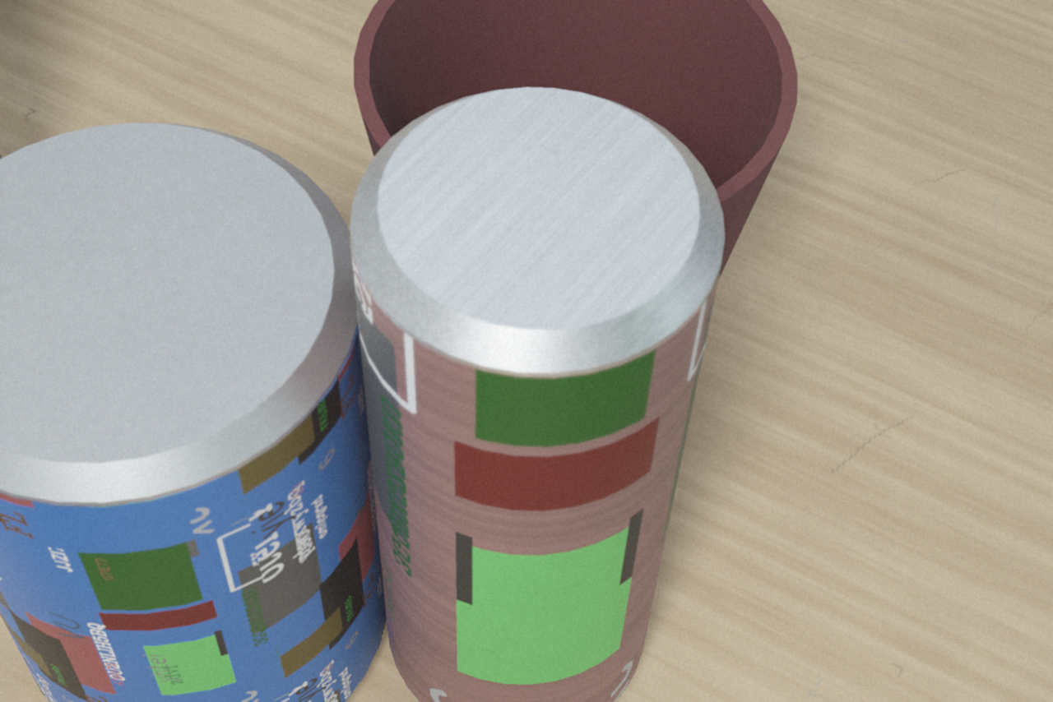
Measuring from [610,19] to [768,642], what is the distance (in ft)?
0.451

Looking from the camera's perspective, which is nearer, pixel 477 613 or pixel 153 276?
pixel 153 276

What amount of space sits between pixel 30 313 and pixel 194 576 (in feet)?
0.155

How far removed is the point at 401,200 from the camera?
0.721 ft

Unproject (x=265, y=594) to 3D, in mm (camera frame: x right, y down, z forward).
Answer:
(-43, 40, 258)

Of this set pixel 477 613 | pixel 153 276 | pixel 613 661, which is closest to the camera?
pixel 153 276

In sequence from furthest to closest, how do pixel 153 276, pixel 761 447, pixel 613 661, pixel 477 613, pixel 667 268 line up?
pixel 761 447 → pixel 613 661 → pixel 477 613 → pixel 153 276 → pixel 667 268

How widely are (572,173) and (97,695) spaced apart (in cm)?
13.1

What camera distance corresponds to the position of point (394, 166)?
0.224 meters

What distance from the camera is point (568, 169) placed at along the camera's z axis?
22.4 cm

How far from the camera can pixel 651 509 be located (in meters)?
0.254

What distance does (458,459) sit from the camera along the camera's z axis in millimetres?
230

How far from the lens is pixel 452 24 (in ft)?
1.100

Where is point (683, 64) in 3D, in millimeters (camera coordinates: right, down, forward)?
(34, -62, 342)

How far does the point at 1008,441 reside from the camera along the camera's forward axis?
0.360 m

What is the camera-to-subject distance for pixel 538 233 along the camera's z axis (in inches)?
8.55

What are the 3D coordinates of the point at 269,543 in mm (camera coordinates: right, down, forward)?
(-40, 30, 248)

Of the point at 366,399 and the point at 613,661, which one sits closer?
the point at 366,399

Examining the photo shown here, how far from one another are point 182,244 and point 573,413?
7.1 centimetres

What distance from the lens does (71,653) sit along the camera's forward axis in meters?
0.267

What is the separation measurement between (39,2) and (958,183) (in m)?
0.253

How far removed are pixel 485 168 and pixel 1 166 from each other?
0.084 meters

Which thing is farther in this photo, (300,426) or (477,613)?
(477,613)
